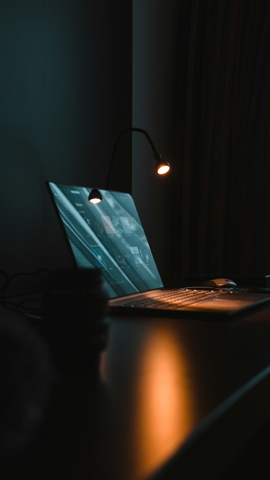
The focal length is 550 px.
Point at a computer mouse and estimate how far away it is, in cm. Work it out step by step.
Position in the image: (219, 283)
Endpoints: (202, 283), (235, 283)
Apparent span = 235 - 202 = 33 px
Physical span ≈ 8.0 cm
Distance from the camera = focal length * physical span / apparent span = 550 * 8.0 / 33 = 133.3 cm
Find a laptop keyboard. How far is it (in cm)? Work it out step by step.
Position in the image: (174, 299)
Endpoints: (121, 305), (226, 293)
Apparent span = sqrt((226 - 121)^2 + (305 - 293)^2) = 106 px
Physical span ≈ 21.5 cm
Distance from the camera = focal length * physical span / apparent span = 550 * 21.5 / 106 = 111.6 cm
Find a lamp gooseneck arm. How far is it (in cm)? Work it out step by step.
Position in the image: (116, 145)
Endpoints: (106, 186), (148, 134)
Apparent span = sqrt((148 - 106)^2 + (186 - 134)^2) = 67 px
Physical span ≈ 18.3 cm
Distance from the camera = focal length * physical span / apparent span = 550 * 18.3 / 67 = 150.2 cm
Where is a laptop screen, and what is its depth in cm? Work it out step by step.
Position in the image: (107, 238)
Endpoints: (51, 182), (149, 289)
Apparent span = sqrt((149 - 51)^2 + (289 - 182)^2) = 145 px
Physical span ≈ 33.8 cm
Distance from the camera = focal length * physical span / apparent span = 550 * 33.8 / 145 = 128.2 cm
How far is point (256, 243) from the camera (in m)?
1.978
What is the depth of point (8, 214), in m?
1.346
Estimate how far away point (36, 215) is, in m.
1.424
